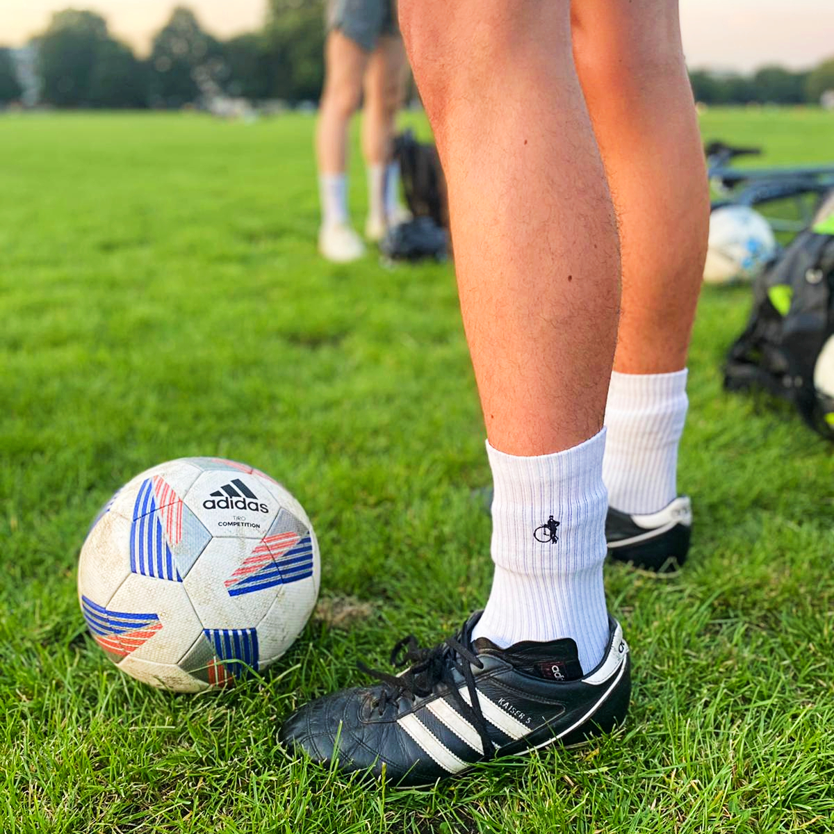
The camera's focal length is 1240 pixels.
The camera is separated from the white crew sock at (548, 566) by 99.6 cm.
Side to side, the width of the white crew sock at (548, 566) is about 9.0 cm.
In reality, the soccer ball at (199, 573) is 21.6 cm wide.
